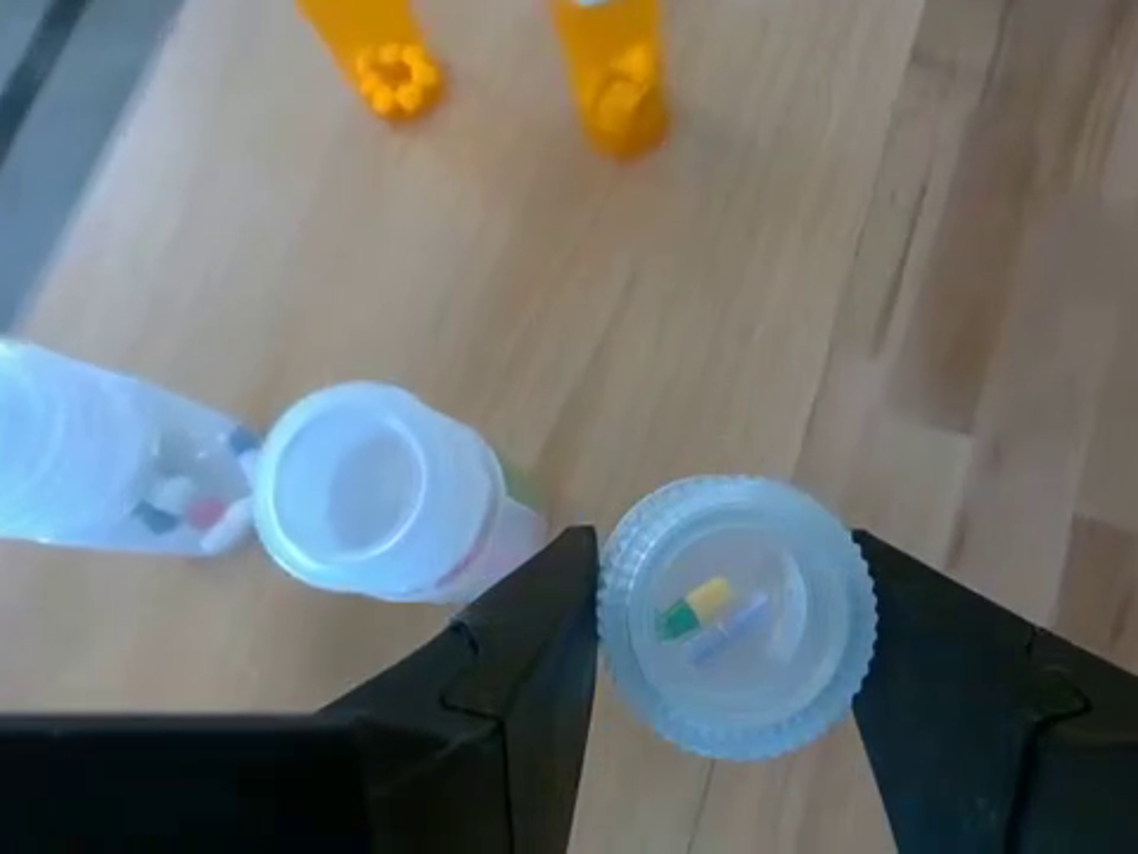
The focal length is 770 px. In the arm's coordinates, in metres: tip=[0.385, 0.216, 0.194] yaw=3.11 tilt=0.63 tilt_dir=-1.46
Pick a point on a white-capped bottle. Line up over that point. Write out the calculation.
White-capped bottle: at (373, 485)
Where the gripper would land: (730, 567)
Offset right in the image ≈ -0.053 m
Offset up in the image ≈ 0.013 m
Image right, in the arm's axes = (cos(yaw), sin(yaw)) = (cos(3.11), sin(3.11)) = (-1.000, 0.032)
Image up, in the arm's axes = (-sin(yaw), cos(yaw)) = (-0.032, -1.000)
Move = offset right × image right + offset up × image up = -0.053 × (-1.000, 0.032) + 0.013 × (-0.032, -1.000) = (0.053, -0.015) m
Target = tip + move = (0.385, 0.216) + (0.053, -0.015) = (0.438, 0.201) m
Length of the move = √(0.053² + (-0.015)²) = 0.055 m
Already lined up (within 0.02 m)? 0.055 ≥ 0.02, so no
